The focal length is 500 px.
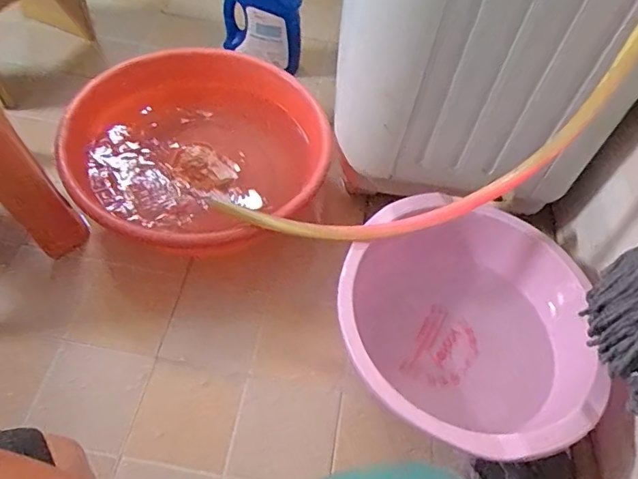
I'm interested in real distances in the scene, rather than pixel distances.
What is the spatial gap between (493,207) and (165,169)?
0.58m

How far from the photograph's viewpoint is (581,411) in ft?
2.10

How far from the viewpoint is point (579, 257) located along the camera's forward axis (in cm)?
90.5

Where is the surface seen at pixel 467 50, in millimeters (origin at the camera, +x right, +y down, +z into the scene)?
(202, -256, 685)

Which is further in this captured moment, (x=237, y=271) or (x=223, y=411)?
(x=237, y=271)

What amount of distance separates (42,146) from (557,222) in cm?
105.2

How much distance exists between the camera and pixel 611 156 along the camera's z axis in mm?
849

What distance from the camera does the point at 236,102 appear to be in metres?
0.99

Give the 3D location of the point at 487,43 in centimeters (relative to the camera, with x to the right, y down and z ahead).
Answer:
(22.5, -26.1, 67.2)

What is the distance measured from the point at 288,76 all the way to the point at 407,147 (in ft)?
1.02

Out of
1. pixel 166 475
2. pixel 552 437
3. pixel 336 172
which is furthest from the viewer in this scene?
pixel 336 172

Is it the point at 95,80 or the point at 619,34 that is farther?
the point at 95,80

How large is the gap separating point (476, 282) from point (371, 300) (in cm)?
17.8

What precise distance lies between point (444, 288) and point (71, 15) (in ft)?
3.40

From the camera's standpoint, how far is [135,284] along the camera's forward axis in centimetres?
90.8

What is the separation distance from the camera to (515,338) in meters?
0.82

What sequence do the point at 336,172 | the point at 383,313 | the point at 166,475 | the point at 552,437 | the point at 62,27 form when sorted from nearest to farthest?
the point at 552,437 < the point at 166,475 < the point at 383,313 < the point at 336,172 < the point at 62,27

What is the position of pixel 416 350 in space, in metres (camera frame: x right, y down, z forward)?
(0.162, 0.184, 0.840)

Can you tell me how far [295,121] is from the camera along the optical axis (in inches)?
39.47

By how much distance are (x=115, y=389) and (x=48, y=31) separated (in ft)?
2.88

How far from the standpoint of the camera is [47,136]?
1.05 meters

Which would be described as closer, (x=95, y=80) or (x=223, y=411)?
(x=223, y=411)

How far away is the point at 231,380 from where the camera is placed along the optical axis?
0.79m
